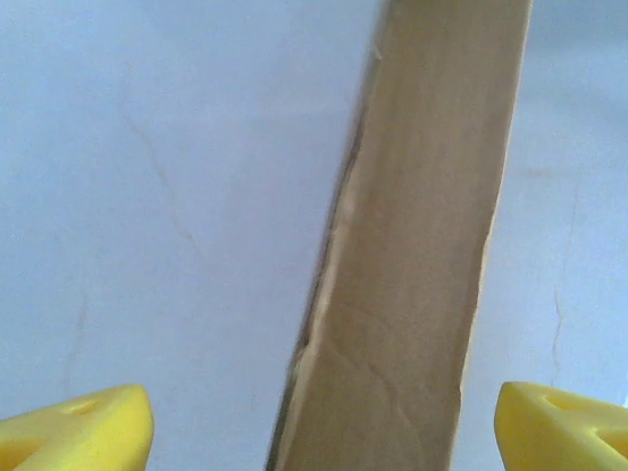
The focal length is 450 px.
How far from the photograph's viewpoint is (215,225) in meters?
0.36

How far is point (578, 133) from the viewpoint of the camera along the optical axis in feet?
0.97

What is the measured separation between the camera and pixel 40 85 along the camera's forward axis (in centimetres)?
43.5

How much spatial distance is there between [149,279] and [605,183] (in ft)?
1.11

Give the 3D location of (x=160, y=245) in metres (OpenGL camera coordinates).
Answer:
(-0.126, -0.008, -0.366)

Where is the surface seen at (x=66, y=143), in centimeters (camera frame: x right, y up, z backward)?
(-23.0, 8.5, -41.3)

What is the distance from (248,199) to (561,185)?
0.732 feet

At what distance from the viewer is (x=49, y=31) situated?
0.45 meters

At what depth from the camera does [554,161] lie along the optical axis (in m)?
0.30

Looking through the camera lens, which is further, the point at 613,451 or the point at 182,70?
the point at 182,70

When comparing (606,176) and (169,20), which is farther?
(169,20)

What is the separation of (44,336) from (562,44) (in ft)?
1.53

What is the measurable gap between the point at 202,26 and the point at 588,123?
31.9cm

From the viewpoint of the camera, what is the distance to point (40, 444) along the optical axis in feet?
0.23

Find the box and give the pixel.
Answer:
(417, 253)

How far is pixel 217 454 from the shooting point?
0.32m

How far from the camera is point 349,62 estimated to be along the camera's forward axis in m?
0.35

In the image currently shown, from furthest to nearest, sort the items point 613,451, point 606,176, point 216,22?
point 216,22
point 606,176
point 613,451
